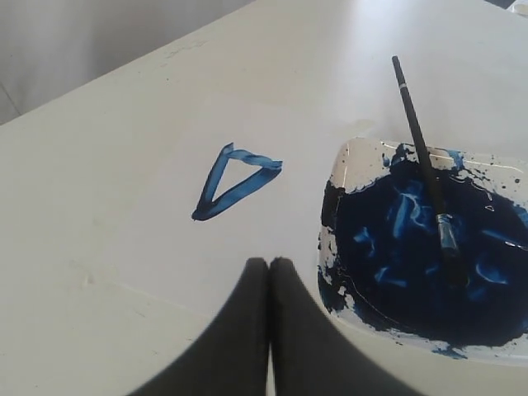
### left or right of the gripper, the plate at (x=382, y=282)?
Right

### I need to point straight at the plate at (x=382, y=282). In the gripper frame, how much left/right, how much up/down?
0.114 m to the right / 0.158 m down

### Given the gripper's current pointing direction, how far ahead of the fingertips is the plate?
0.232 m

